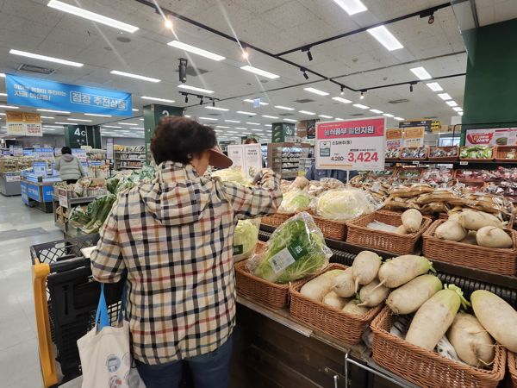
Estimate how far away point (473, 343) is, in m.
0.892
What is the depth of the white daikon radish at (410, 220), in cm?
146.0
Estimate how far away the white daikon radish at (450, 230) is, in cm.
130.0
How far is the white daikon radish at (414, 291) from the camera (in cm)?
107.5
